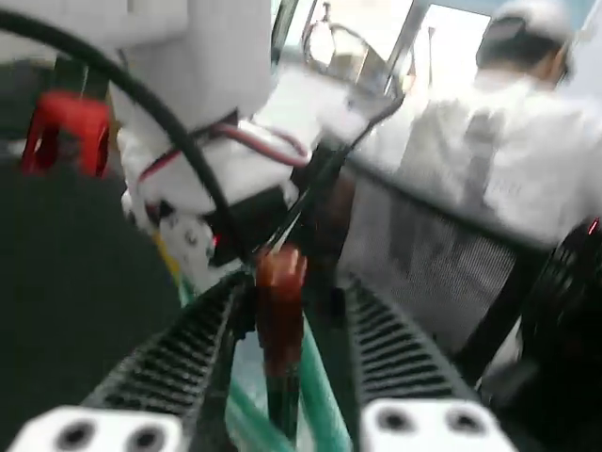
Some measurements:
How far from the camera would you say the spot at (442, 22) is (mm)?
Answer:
2266 millimetres
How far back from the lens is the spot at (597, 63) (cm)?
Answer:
192 centimetres
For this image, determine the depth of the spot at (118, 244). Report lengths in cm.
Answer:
50 centimetres
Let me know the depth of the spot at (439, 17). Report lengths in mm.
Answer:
2270 millimetres
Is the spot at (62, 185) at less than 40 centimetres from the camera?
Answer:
no
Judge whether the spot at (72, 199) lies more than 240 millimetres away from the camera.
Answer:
yes
